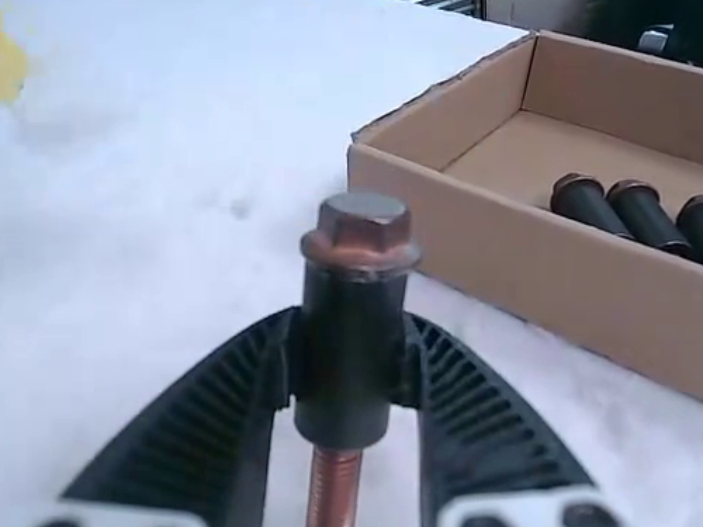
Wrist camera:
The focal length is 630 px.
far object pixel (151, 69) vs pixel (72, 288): pixel (151, 69)
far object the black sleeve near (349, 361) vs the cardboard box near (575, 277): the cardboard box
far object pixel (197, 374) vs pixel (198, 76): pixel (198, 76)
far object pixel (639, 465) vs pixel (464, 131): pixel (464, 131)
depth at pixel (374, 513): 15.2cm
